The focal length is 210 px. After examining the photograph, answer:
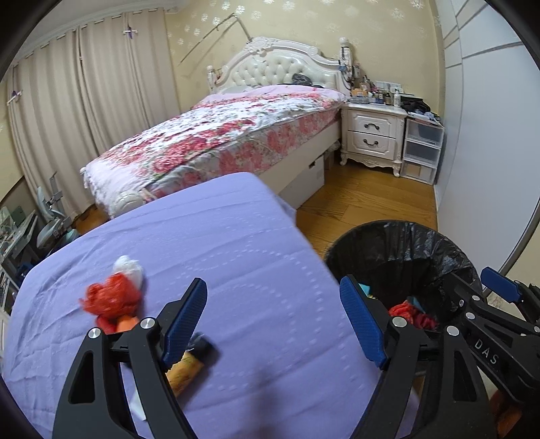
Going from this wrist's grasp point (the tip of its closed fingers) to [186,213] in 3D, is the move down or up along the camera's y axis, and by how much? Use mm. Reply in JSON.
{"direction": "up", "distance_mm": 57}

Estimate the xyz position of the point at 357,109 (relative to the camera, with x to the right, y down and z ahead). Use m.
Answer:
(0.660, -0.922, 1.337)

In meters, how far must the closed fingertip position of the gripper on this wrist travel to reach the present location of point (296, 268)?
0.07

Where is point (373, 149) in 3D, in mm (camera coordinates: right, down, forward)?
(816, -633, 1466)

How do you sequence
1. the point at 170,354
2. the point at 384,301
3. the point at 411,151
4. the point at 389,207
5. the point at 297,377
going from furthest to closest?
the point at 411,151 > the point at 389,207 > the point at 384,301 > the point at 297,377 > the point at 170,354

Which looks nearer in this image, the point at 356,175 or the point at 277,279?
the point at 277,279

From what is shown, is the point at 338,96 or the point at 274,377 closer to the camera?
the point at 274,377

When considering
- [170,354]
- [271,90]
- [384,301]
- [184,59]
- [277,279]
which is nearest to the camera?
[170,354]

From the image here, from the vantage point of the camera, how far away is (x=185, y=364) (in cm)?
12.0

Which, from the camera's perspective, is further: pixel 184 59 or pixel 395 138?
pixel 184 59

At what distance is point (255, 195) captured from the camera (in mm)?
317

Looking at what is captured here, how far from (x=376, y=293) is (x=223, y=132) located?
0.73 m

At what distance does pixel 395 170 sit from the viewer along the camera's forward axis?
57.91 inches

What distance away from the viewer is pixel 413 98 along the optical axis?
115.1cm

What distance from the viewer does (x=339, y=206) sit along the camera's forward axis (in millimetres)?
1304

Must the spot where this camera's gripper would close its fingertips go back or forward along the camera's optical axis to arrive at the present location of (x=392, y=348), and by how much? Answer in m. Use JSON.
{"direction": "back", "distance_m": 0.071}

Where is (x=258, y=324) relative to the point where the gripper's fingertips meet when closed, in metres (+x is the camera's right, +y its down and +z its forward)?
(-0.012, 0.047, 0.031)

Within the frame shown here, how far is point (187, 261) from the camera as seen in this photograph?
22.9 cm

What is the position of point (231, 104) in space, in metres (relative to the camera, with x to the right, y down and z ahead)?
(-0.366, -1.065, 1.557)

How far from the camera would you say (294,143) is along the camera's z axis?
1.03 metres

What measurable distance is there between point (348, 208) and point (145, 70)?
10.114 ft

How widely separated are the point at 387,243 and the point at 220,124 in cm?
79.4

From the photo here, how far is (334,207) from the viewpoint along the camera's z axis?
4.261 ft

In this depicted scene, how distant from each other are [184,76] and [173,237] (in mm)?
3406

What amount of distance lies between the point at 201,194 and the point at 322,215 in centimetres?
100.8

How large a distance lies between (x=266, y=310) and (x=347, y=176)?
1.61 meters

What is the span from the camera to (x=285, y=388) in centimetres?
11.7
